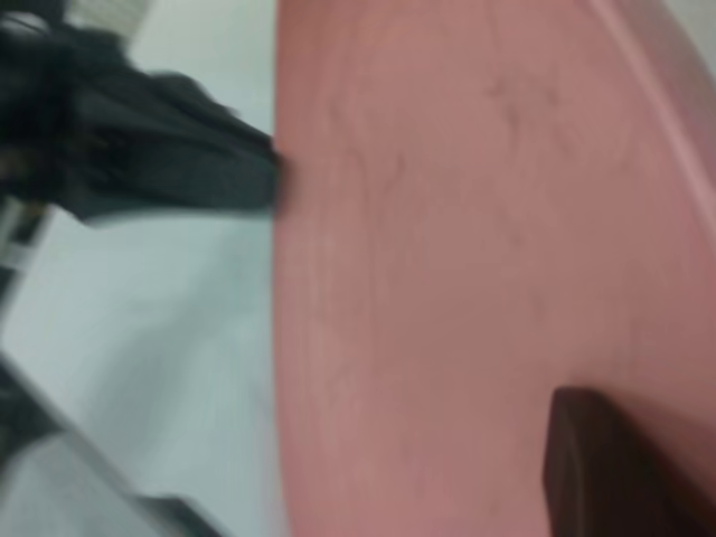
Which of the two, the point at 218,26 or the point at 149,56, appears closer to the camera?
the point at 218,26

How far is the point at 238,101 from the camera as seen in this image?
571 millimetres

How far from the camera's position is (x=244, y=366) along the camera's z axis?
473mm

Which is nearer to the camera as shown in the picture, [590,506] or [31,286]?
[590,506]

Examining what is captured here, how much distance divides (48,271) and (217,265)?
267 millimetres

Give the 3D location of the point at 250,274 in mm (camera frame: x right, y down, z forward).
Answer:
(-75, 0, 501)

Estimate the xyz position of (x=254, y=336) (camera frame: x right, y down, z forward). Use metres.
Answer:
(-0.068, 0.043, 0.475)

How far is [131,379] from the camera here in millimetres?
551

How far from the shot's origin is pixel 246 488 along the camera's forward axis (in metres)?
0.432

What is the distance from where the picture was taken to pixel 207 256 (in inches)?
21.41

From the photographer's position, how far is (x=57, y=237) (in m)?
0.715

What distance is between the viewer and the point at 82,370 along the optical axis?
601 mm

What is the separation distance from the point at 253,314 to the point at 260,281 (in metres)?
0.025

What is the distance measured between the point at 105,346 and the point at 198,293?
11.8 cm

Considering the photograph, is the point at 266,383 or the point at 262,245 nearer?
the point at 266,383

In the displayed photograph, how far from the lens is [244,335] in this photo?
483mm

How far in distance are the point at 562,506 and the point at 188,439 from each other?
409mm

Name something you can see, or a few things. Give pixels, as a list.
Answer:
- plate (448, 280)
